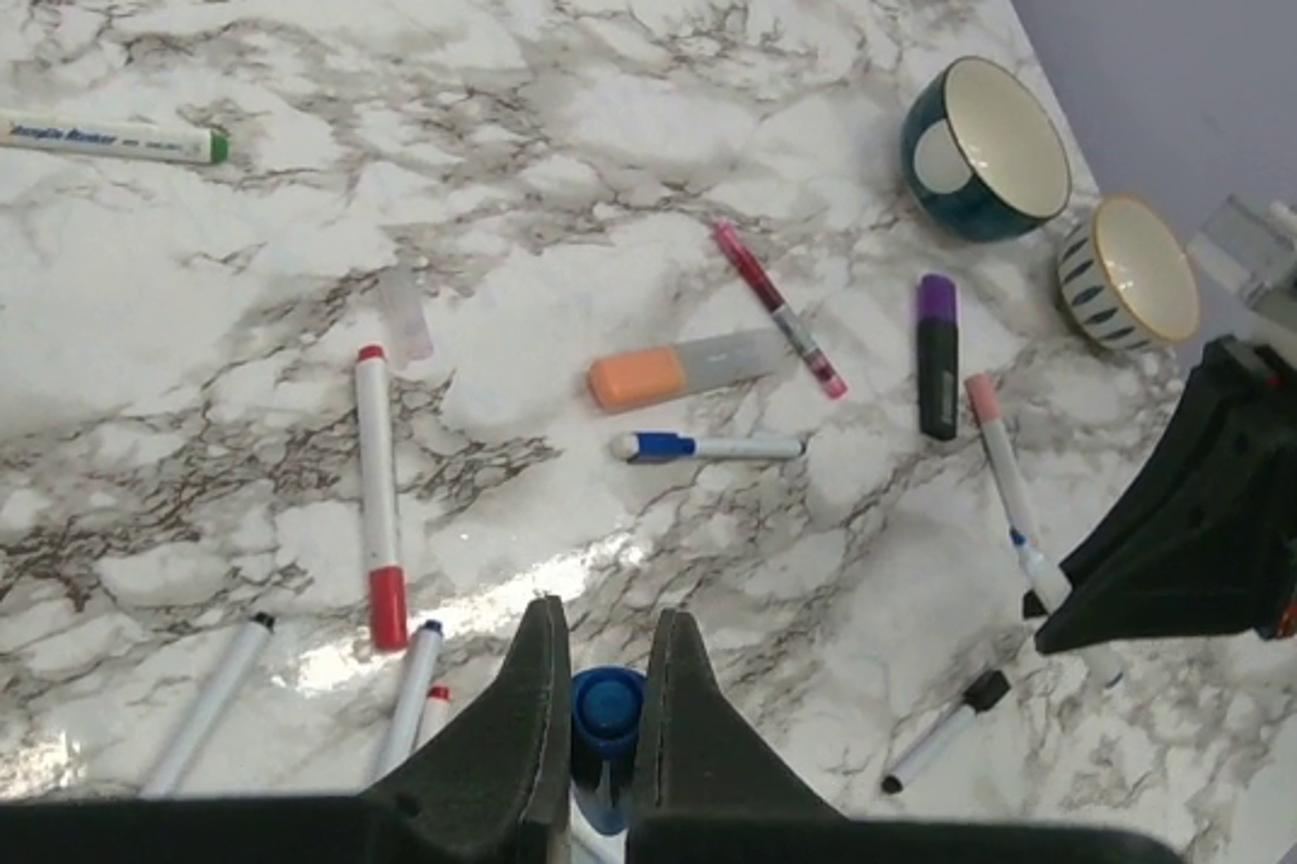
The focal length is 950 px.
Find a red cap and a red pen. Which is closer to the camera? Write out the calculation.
Red cap: pixel (385, 582), depth ≈ 35.7 cm
Red pen: pixel (751, 272), depth ≈ 51.3 cm
Compare the depths: 35.7 < 51.3
Closer to the camera: red cap
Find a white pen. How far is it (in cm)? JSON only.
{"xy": [209, 707], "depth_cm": 31.8}
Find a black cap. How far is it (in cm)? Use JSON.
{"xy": [988, 688], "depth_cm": 50.5}
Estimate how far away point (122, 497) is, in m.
0.328
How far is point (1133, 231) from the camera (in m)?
0.655
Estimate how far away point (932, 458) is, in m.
0.553
